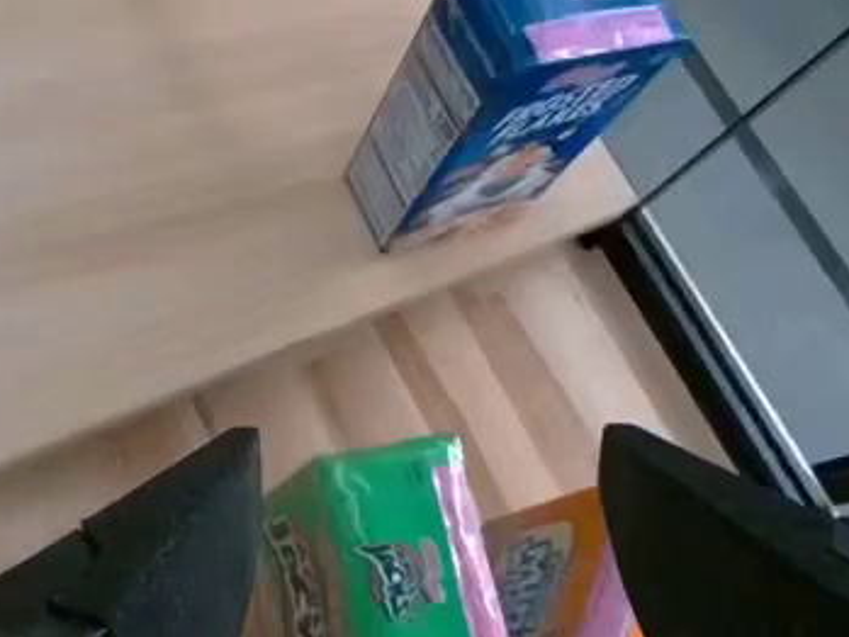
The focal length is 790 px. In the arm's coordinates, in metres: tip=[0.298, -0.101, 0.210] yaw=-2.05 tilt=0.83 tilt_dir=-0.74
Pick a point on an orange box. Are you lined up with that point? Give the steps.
Orange box: pixel (548, 611)
Spot straight below the gripper: (253, 594)
Offset right in the image ~ 0.079 m
Offset up in the image ~ -0.007 m
Image right, in the arm's axes = (cos(yaw), sin(yaw)) = (cos(-2.05), sin(-2.05)) = (-0.461, -0.887)
Image up, in the arm's axes = (-sin(yaw), cos(yaw)) = (0.887, -0.461)
Move = offset right * image right + offset up * image up = 0.079 * (-0.461, -0.887) + (-0.007) * (0.887, -0.461) = (-0.043, -0.067) m
New position = tip + move = (0.298, -0.101) + (-0.043, -0.067) = (0.255, -0.168) m
Distance to move = sqrt((-0.043)**2 + (-0.067)**2) = 0.080 m
Lined up (within 0.02 m)? 0.080 >= 0.02, so no
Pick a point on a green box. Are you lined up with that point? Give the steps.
Green box: pixel (388, 589)
Spot straight below the gripper: (253, 594)
Offset right in the image ~ 0.023 m
Offset up in the image ~ -0.006 m
Image right, in the arm's axes = (cos(yaw), sin(yaw)) = (cos(-2.05), sin(-2.05)) = (-0.461, -0.887)
Image up, in the arm's axes = (-sin(yaw), cos(yaw)) = (0.887, -0.461)
Move = offset right * image right + offset up * image up = 0.023 * (-0.461, -0.887) + (-0.006) * (0.887, -0.461) = (-0.016, -0.018) m
New position = tip + move = (0.298, -0.101) + (-0.016, -0.018) = (0.282, -0.119) m
Distance to move = sqrt((-0.016)**2 + (-0.018)**2) = 0.024 m
Lined up (within 0.02 m)? 0.024 >= 0.02, so no
